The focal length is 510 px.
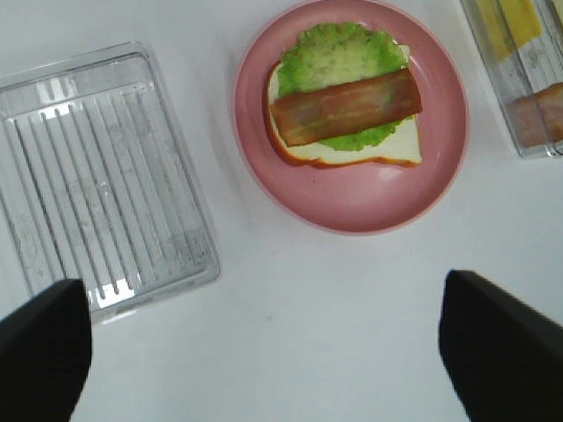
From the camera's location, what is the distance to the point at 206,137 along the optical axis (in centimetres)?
44.1

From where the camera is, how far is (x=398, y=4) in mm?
482

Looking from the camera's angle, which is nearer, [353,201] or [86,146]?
[86,146]

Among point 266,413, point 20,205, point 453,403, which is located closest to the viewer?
point 20,205

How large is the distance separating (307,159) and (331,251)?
0.277ft

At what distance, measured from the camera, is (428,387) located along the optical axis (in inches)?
18.25

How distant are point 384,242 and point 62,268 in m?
0.272

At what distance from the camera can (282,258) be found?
17.59 inches

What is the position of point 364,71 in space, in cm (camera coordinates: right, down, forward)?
(7.1, -11.9, 43.8)

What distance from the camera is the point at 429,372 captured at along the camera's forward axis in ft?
1.525

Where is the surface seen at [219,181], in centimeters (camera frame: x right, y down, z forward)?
(-5.4, -2.5, 44.1)

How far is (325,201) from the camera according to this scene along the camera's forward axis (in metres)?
0.452

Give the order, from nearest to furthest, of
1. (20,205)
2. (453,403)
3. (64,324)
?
(64,324)
(20,205)
(453,403)

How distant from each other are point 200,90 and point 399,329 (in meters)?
0.270

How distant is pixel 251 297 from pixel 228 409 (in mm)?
89

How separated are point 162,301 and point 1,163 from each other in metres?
0.169

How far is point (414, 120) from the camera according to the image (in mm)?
452

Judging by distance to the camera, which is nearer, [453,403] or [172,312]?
[172,312]

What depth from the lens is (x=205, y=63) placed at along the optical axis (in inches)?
17.49

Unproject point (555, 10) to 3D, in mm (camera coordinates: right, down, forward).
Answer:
(268, -197, 509)

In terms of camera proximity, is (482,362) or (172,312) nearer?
(482,362)

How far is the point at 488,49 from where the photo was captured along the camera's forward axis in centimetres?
48.5
